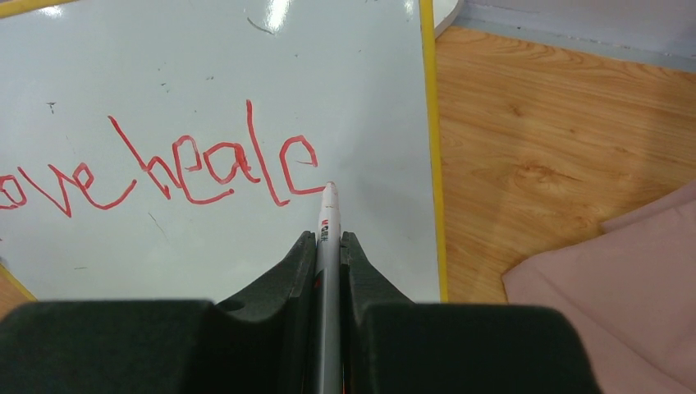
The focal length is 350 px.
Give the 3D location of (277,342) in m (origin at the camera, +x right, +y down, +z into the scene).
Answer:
(-0.012, 0.025, 0.061)

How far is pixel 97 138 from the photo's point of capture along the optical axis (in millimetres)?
207

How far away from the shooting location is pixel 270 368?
0.057 meters

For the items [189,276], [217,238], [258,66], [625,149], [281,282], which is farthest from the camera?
[625,149]

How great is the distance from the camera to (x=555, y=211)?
32.6 cm

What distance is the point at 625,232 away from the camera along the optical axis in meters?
0.276

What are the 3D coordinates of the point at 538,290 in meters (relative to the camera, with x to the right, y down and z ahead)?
(0.159, 0.078, 0.289)

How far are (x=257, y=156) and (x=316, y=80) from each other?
58mm

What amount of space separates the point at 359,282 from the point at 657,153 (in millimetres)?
374

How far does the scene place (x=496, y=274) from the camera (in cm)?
31.9

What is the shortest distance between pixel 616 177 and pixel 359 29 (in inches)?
11.77

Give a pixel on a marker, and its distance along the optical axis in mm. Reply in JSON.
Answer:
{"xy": [327, 215], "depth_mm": 155}

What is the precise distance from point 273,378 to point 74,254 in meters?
0.282

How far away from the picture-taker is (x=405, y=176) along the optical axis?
20.9 cm

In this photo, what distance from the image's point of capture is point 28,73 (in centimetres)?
18.8

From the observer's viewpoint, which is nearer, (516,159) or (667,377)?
(667,377)

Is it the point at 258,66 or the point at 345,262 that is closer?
the point at 345,262

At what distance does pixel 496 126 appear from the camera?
0.363m
